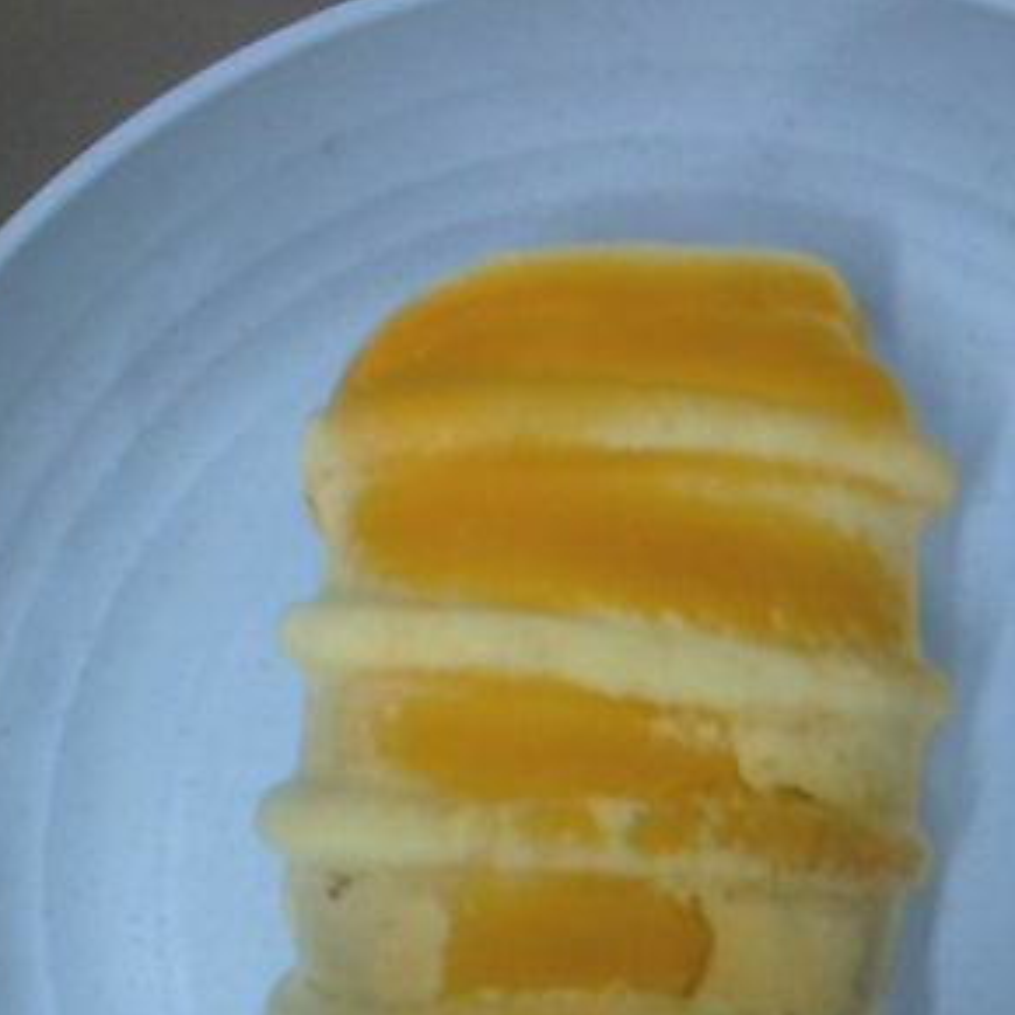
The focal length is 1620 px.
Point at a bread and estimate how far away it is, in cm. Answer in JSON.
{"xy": [593, 827], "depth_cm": 14.2}
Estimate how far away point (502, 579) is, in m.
0.147
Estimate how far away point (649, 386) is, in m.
0.148
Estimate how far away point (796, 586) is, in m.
0.147
